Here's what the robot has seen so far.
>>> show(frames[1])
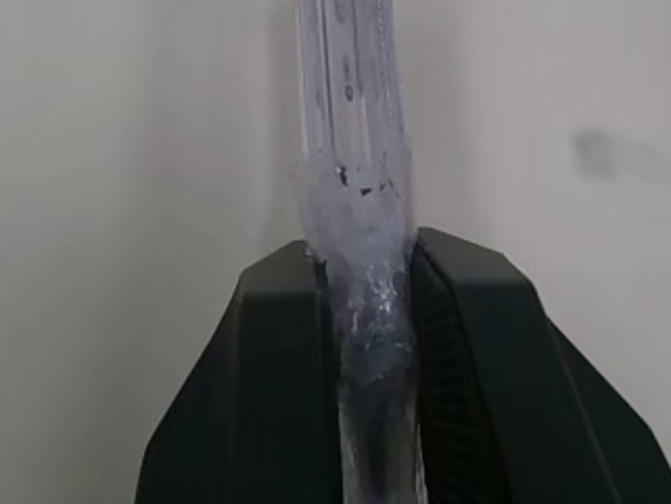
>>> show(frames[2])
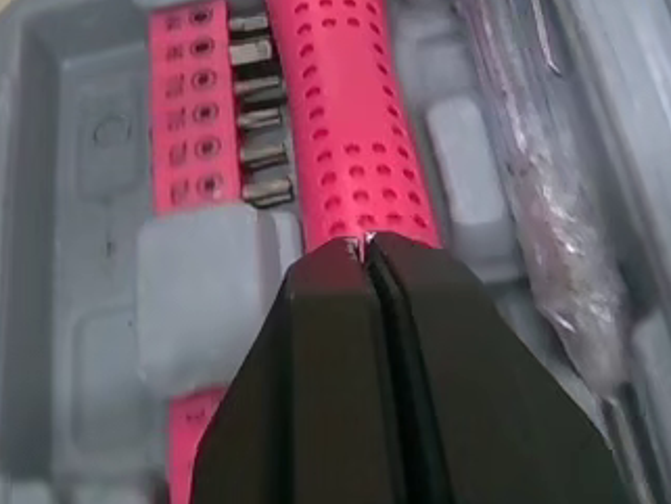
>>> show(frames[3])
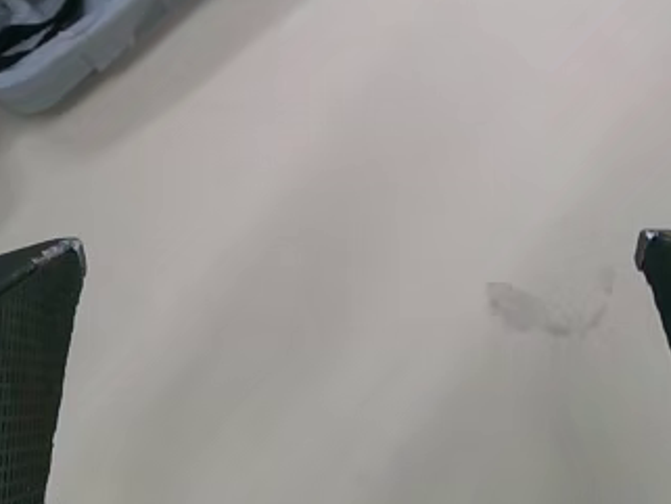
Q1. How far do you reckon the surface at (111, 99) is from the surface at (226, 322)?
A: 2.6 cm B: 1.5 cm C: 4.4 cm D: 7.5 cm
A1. D

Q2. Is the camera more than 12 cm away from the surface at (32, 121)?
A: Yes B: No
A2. A

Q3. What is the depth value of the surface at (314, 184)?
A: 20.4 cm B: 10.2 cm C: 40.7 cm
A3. A

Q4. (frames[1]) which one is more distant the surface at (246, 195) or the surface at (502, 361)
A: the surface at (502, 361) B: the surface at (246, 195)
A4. B

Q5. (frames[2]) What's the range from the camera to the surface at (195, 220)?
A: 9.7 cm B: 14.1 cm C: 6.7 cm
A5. B

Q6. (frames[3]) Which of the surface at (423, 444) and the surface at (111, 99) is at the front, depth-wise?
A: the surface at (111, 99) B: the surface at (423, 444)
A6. B

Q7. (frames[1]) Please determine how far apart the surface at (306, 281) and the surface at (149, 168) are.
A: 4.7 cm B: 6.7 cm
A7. B

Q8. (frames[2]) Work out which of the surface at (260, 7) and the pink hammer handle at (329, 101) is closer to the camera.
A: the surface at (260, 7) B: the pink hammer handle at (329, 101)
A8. B

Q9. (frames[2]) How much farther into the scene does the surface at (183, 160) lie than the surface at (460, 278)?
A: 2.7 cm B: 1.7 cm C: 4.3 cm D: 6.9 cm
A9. D

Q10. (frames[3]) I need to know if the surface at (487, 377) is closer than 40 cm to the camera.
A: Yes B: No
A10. A

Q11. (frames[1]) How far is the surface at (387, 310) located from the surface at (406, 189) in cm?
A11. 1.7 cm.

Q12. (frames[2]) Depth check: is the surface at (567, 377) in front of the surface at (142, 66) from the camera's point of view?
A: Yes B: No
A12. A

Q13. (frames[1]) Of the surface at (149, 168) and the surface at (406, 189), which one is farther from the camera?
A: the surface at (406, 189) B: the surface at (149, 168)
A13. B

